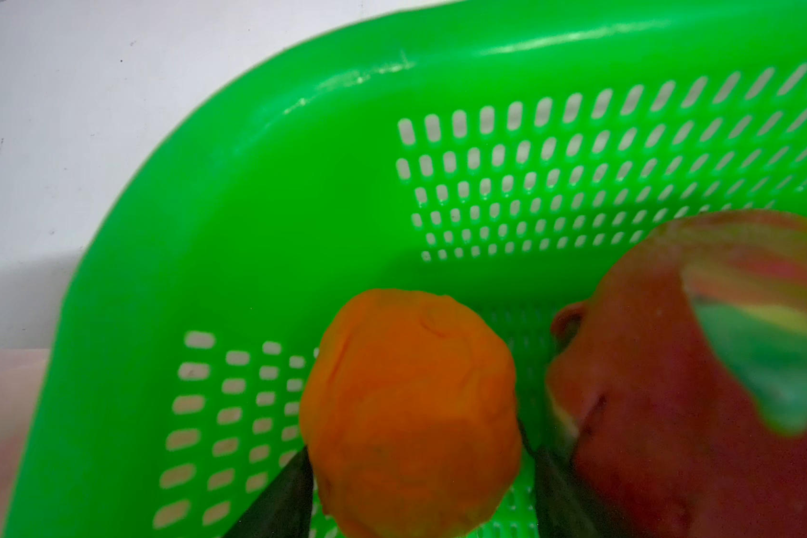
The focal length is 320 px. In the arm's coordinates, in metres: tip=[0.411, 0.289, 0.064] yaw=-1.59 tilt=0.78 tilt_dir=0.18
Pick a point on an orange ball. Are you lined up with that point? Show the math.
Orange ball: pixel (410, 397)
Going straight down, the gripper lands at: (422, 466)
Gap right in the image ≈ 0.001 m
Gap up in the image ≈ 0.019 m
Image right, in the arm's axes = (cos(yaw), sin(yaw)) = (cos(-1.59), sin(-1.59)) = (-0.019, -1.000)
Image up, in the arm's axes = (-sin(yaw), cos(yaw)) = (1.000, -0.019)
Move = gap right × image right + gap up × image up = 0.001 × (-0.019, -1.000) + 0.019 × (1.000, -0.019) = (0.019, -0.001) m
Goal = tip + move = (0.411, 0.289) + (0.019, -0.001) = (0.430, 0.288) m
Distance to move = √(0.019² + (-0.001)²) = 0.019 m
Lined up (within 0.02 m)? 0.019 < 0.02, so yes
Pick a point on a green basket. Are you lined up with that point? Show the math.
Green basket: pixel (206, 238)
Going straight down, the gripper lands at: (422, 466)
Gap right in the image ≈ -0.047 m
Gap up in the image ≈ 0.054 m
Image right, in the arm's axes = (cos(yaw), sin(yaw)) = (cos(-1.59), sin(-1.59)) = (-0.019, -1.000)
Image up, in the arm's axes = (-sin(yaw), cos(yaw)) = (1.000, -0.019)
Move = gap right × image right + gap up × image up = -0.047 × (-0.019, -1.000) + 0.054 × (1.000, -0.019) = (0.055, 0.046) m
Goal = tip + move = (0.411, 0.289) + (0.055, 0.046) = (0.466, 0.335) m
Distance to move = √(0.055² + 0.046²) = 0.072 m
Lined up (within 0.02 m)? 0.072 ≥ 0.02, so no
